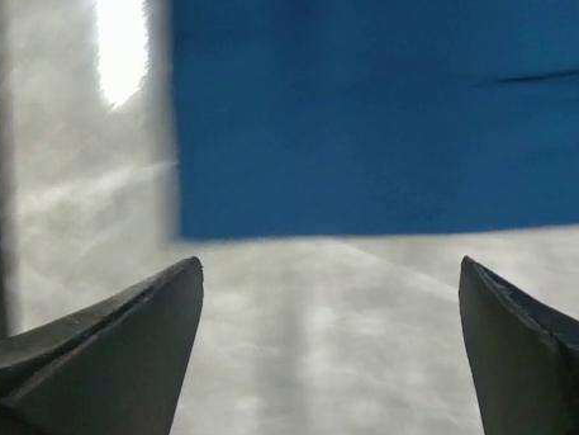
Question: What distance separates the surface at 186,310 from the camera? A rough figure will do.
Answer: approx. 6 inches

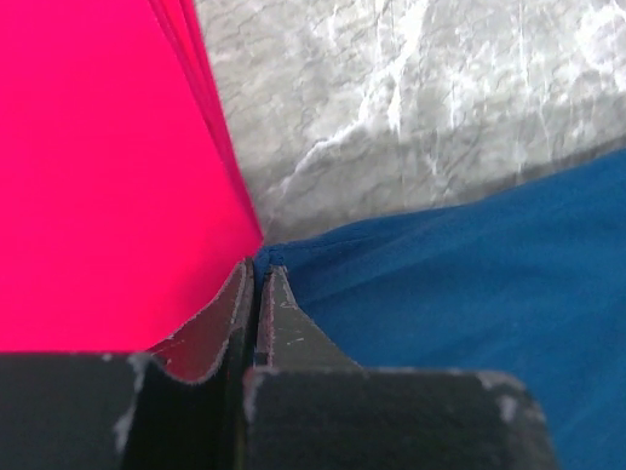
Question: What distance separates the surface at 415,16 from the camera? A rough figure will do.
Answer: approx. 9 inches

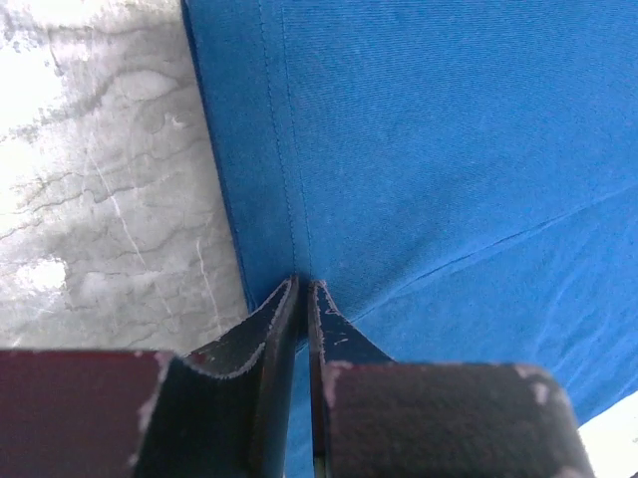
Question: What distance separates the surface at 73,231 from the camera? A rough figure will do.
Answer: approx. 5 inches

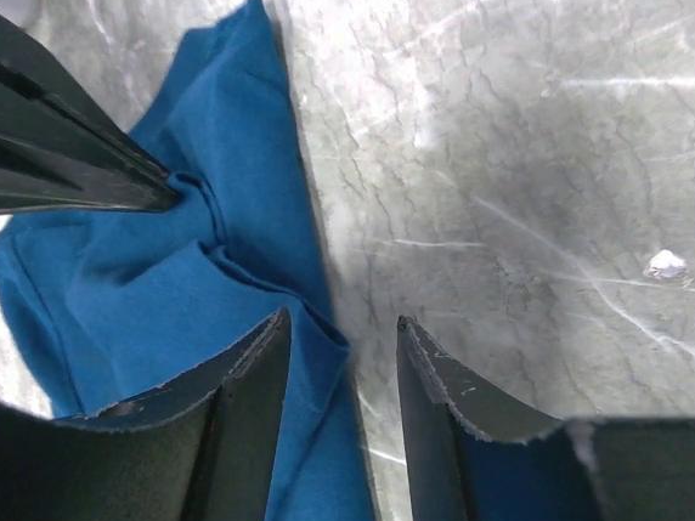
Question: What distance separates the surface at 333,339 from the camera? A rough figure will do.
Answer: approx. 7 inches

